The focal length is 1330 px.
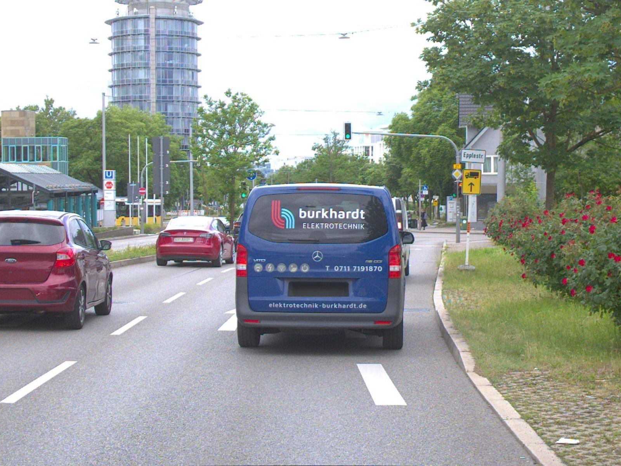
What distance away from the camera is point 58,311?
1600 centimetres

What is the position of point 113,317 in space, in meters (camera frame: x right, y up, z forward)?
(-2.81, -1.19, 18.93)

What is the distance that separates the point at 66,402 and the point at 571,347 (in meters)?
5.31

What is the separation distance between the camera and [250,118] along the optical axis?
6504 centimetres

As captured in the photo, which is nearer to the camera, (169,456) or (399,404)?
(169,456)

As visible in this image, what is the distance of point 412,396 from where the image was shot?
448 inches

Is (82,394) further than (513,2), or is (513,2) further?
(513,2)

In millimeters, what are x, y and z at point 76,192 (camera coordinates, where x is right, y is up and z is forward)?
(-13978, 2391, 79381)

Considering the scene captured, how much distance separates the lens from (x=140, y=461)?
8.26 metres

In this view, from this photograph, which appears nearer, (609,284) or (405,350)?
(609,284)

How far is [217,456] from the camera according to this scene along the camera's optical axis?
857 centimetres

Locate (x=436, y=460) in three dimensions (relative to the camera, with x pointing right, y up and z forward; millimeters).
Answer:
(801, -1440, 8493)

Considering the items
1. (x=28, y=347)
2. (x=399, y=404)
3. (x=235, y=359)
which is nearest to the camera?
(x=399, y=404)

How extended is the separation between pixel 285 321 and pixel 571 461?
596cm

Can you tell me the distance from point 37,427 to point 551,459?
370cm

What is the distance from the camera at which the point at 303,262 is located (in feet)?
45.7

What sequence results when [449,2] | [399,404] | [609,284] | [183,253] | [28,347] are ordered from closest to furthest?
[399,404] < [609,284] < [28,347] < [449,2] < [183,253]

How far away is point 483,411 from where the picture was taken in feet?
34.5

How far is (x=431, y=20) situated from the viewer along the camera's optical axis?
30.7 metres

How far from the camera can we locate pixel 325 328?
13.9m

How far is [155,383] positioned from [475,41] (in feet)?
66.9

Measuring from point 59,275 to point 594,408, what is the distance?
7.79m

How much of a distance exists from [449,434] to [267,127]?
5748 centimetres
